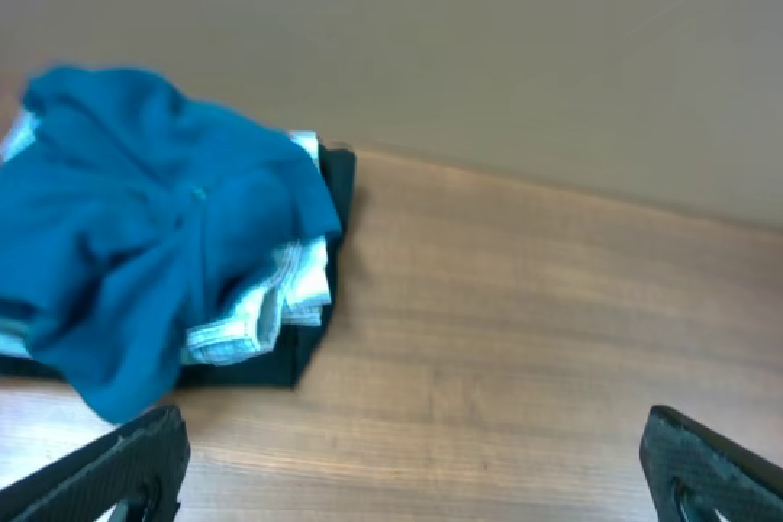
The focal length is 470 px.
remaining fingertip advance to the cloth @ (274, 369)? ~21.5 centimetres
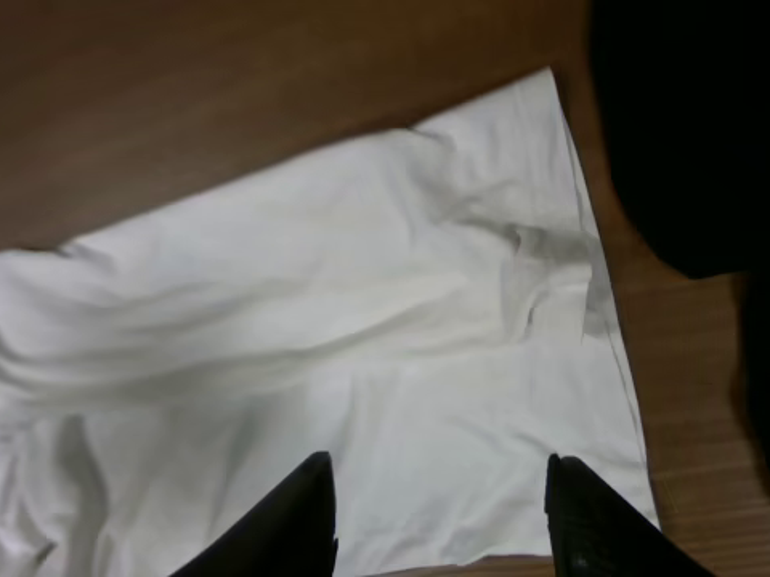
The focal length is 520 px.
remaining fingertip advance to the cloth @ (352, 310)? ~26.0 centimetres
